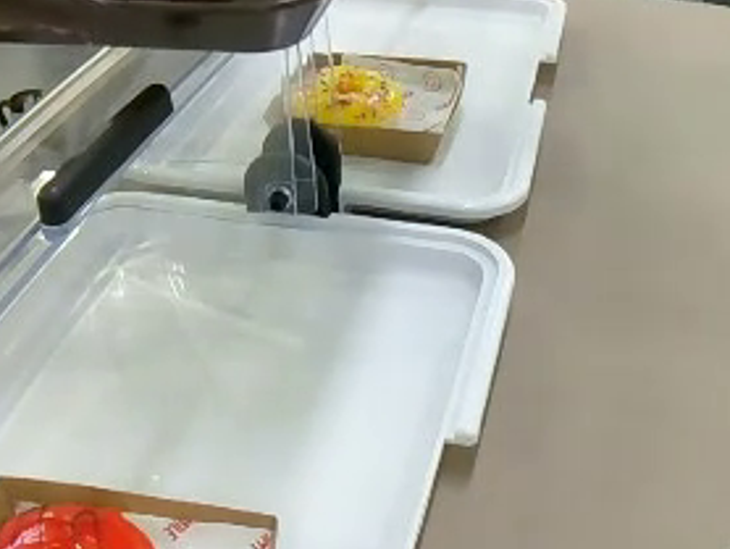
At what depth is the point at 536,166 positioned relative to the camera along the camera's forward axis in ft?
2.385

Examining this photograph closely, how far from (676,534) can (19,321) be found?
1.326 ft

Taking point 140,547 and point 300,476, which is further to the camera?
point 300,476

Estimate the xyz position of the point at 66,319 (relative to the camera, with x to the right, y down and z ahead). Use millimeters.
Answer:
(-186, 27, 575)

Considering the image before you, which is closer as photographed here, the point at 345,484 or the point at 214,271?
the point at 345,484

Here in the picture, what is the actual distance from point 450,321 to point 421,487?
0.454ft

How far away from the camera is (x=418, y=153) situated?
70.8 centimetres

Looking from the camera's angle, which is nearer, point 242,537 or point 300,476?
point 242,537

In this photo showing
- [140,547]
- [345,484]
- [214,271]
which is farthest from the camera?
[214,271]

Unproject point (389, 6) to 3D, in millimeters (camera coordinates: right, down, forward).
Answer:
(26, -283, 979)

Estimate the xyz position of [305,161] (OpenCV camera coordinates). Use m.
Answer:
(-0.037, -0.071, 0.597)

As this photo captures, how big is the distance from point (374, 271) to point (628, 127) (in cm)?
31.1

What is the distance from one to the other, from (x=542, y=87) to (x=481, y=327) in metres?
0.375

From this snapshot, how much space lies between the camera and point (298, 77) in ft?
1.954

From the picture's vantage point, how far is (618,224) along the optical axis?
66.3 cm

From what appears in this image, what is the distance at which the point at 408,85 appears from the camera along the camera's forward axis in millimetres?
800

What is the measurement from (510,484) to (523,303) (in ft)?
0.499

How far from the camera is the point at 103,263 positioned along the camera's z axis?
620 millimetres

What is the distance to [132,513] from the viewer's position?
42.0cm

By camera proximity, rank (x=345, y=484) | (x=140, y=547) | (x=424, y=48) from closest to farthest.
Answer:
(x=140, y=547)
(x=345, y=484)
(x=424, y=48)

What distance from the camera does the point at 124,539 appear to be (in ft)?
1.304

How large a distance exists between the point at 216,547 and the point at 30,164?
0.187m

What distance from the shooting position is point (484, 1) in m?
0.979
